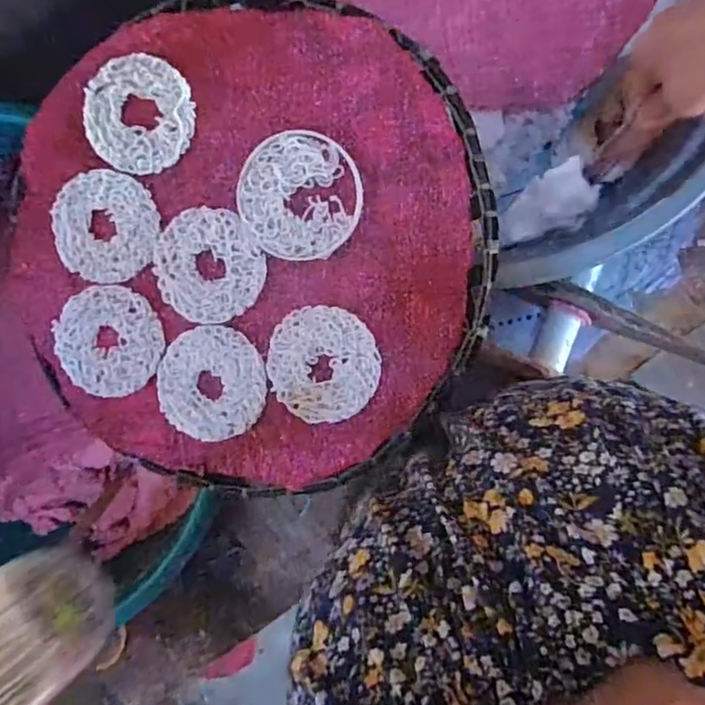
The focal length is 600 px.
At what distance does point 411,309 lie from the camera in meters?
0.414

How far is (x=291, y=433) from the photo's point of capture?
441 mm

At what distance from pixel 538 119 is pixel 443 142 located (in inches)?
6.67

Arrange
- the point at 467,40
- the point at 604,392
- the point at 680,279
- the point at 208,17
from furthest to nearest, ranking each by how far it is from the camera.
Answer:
the point at 680,279 > the point at 467,40 > the point at 208,17 > the point at 604,392

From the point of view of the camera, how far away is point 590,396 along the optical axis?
0.333m

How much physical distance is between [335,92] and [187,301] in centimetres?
18.2

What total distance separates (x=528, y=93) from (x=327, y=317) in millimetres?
261

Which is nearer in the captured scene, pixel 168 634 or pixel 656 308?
pixel 656 308

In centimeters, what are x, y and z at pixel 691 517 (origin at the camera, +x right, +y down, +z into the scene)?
(13.1, 6.4, 23.0)

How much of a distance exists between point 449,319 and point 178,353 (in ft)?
0.652

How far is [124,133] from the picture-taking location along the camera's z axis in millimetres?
438

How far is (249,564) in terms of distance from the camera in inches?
26.06

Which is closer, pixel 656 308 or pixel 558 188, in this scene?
pixel 558 188

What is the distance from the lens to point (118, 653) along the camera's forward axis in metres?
0.676

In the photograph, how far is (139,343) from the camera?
0.455 metres

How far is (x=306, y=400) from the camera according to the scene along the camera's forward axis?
434 millimetres

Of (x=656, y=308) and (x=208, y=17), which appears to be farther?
(x=656, y=308)

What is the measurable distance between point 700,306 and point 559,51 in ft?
0.875

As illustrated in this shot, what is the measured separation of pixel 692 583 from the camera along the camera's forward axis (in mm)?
217

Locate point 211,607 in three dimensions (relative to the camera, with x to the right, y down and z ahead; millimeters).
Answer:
(-151, 273, 677)

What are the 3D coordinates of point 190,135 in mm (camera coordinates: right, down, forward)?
(-117, -157, 430)

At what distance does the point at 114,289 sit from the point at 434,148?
0.839 ft

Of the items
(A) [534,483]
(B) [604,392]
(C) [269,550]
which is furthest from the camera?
(C) [269,550]
